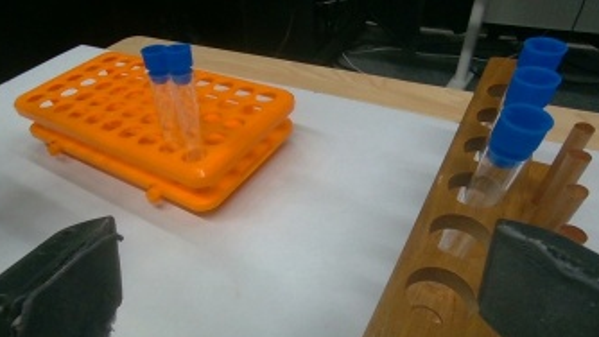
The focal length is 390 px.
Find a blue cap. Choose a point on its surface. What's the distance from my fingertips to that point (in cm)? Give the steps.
Where the fingertips would meet: at (290, 235), depth ≈ 11.2 cm
Blue cap: at (524, 120), depth ≈ 13.4 cm
Forward = object depth − fingertip depth = 13.4 − 11.2 = 2.2 cm
Right of the fingertips ≈ 8.3 cm
Down from the fingertips ≈ -3.8 cm
Straight-line distance = √(forward² + right² + down²) = √(2.2² + 8.3² + (-3.8)²) = 9.4 cm
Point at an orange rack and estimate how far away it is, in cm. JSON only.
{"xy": [90, 110], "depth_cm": 33.3}
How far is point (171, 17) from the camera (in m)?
1.507
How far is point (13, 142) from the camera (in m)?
0.404
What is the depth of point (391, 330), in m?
0.124
